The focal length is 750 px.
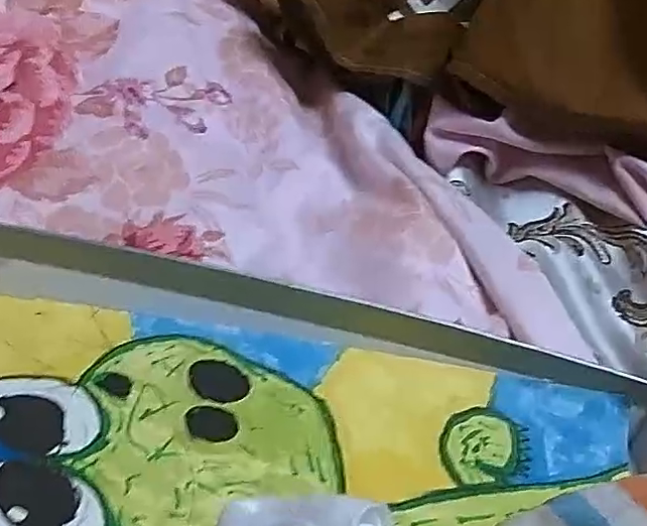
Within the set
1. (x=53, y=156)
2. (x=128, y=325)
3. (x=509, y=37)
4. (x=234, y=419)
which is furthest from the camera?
(x=509, y=37)

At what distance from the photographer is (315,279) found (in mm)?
376

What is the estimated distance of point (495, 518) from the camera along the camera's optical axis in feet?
0.868

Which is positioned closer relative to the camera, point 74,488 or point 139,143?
point 74,488

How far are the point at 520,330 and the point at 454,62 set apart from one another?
185mm

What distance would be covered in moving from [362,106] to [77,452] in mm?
314

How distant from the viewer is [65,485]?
23.4cm

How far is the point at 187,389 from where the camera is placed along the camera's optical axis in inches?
11.25

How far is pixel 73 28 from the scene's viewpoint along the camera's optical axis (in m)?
0.442

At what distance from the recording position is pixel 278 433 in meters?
0.278

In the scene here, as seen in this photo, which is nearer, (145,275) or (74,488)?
(74,488)

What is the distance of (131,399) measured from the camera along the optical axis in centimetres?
27.6

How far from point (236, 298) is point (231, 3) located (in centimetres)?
28.8

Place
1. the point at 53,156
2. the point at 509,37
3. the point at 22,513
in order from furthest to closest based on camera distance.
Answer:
the point at 509,37 > the point at 53,156 > the point at 22,513

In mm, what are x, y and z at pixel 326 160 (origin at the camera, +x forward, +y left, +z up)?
(455, -2, 62)

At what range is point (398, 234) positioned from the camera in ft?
1.286

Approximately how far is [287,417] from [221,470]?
0.125ft

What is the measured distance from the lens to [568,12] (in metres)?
0.424

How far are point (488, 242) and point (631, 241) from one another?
0.308 feet

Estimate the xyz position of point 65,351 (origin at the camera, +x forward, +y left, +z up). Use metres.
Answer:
(0.289, 0.103, -0.033)

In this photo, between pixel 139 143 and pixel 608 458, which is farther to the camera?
pixel 139 143

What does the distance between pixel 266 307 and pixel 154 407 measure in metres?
0.065

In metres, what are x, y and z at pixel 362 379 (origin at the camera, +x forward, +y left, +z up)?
(0.306, -0.016, -0.047)
